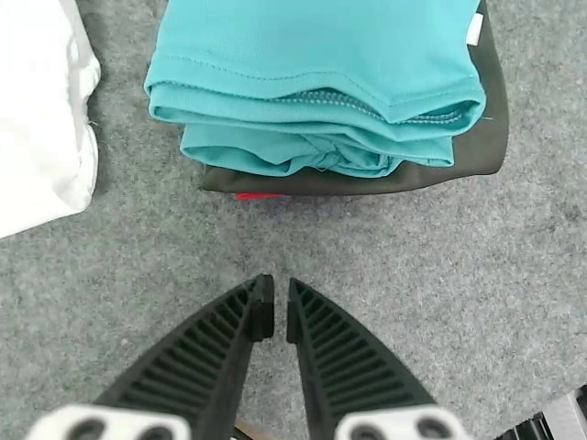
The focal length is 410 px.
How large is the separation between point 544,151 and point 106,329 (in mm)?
285

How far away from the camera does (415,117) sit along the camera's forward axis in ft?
0.599

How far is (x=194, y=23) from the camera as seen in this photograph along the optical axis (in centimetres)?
18.1

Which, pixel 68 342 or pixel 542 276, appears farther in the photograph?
pixel 542 276

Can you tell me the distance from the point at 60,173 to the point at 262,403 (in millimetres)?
155

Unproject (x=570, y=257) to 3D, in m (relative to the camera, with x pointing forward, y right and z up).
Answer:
(0.271, 0.175, -0.024)

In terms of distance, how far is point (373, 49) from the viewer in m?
0.185

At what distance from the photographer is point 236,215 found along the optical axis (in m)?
0.228

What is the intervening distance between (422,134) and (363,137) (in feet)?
0.083

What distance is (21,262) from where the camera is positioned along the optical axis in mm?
203

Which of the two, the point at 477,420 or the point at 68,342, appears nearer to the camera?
the point at 68,342

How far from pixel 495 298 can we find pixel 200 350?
8.46 inches

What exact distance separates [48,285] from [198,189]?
8.7cm

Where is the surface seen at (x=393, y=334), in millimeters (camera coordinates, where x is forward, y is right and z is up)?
(241, 53, -66)

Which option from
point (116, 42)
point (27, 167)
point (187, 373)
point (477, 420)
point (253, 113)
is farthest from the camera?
point (477, 420)

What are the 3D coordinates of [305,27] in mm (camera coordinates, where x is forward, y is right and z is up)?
(182, 1, 84)

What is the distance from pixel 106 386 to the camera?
206 mm

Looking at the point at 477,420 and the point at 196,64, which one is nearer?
the point at 196,64

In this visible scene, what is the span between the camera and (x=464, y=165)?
210mm

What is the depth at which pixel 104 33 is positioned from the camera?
222mm

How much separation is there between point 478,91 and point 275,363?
0.166 m

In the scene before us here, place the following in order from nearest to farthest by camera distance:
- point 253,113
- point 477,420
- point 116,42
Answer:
point 253,113
point 116,42
point 477,420

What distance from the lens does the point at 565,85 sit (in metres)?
0.284
